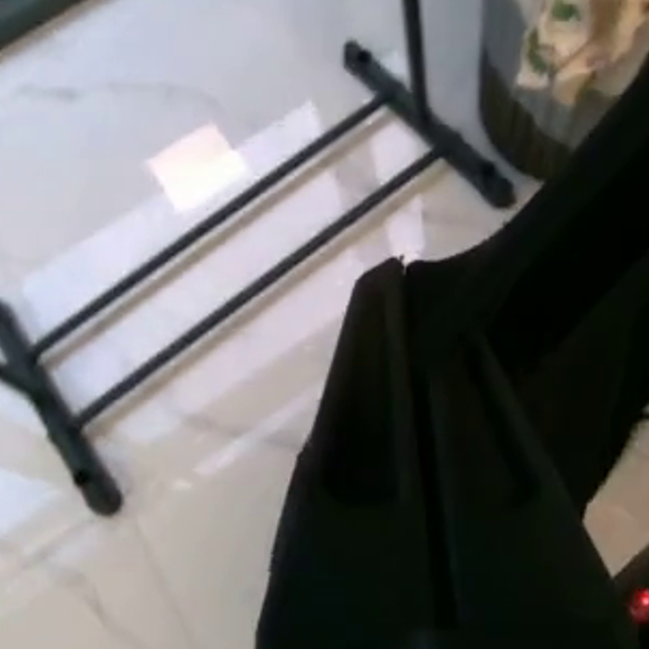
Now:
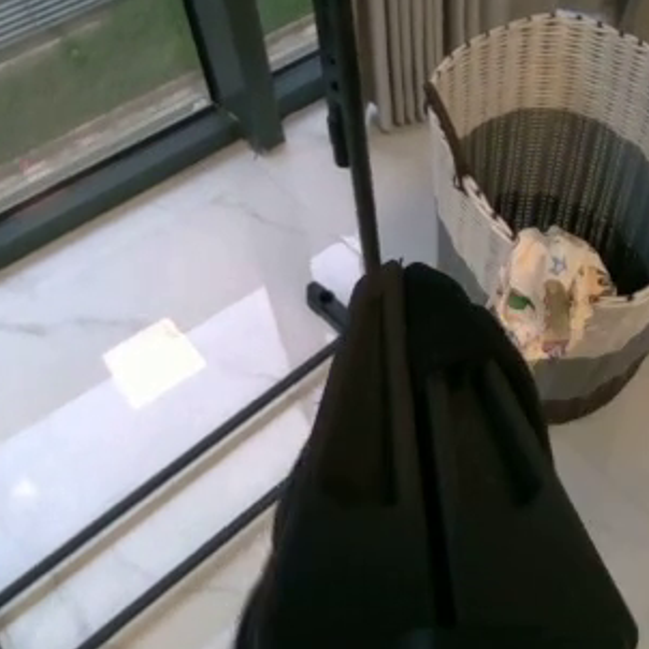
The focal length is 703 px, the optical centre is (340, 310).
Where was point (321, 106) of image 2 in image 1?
out of view
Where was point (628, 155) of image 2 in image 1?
out of view
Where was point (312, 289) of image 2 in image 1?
[349, 48]
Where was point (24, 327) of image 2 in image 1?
[55, 91]
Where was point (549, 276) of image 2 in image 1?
out of view
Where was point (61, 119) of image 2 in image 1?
out of view
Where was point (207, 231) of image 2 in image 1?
out of view
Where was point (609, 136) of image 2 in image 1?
out of view
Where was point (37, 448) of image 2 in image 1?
[75, 206]
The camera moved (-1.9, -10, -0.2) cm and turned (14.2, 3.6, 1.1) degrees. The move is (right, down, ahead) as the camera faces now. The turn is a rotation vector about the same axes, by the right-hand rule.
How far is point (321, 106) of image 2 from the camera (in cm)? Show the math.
In image 1: out of view, so can't triangulate
Depth by eye ≈ 159.4 cm
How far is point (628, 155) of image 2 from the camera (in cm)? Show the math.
In image 1: out of view, so can't triangulate
Depth by eye ≈ 102.1 cm
